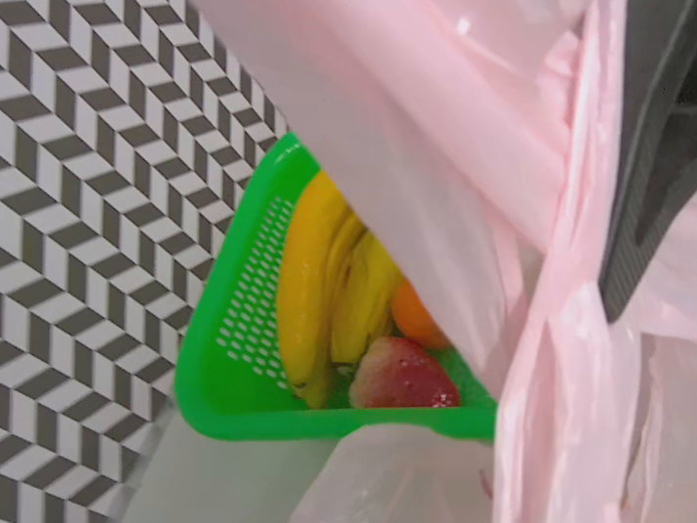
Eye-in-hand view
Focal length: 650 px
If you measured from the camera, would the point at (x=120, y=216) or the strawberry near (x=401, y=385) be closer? The strawberry near (x=401, y=385)
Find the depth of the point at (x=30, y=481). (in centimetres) 54.7 centimeters
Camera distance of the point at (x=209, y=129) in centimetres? 66.3 centimeters
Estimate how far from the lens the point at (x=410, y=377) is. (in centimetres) 42.7 centimeters
